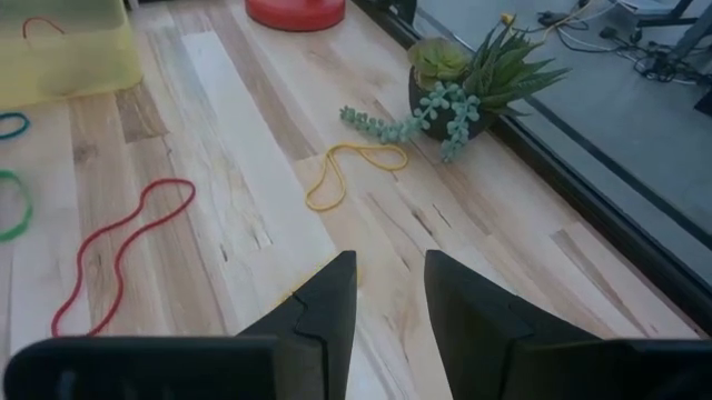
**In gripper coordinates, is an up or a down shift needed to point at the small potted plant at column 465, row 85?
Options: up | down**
up

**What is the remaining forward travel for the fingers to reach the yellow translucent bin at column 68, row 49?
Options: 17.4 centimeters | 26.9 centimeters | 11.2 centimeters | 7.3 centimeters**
26.9 centimeters

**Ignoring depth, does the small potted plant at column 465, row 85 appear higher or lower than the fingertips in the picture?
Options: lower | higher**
higher

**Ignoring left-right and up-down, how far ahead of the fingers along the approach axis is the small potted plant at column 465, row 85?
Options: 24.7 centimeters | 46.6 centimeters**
24.7 centimeters

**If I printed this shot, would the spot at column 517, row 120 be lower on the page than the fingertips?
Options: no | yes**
no

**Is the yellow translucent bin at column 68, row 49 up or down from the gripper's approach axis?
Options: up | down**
up

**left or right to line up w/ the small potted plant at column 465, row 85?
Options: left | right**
right

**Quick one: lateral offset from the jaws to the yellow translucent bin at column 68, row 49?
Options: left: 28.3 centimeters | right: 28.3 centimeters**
left: 28.3 centimeters

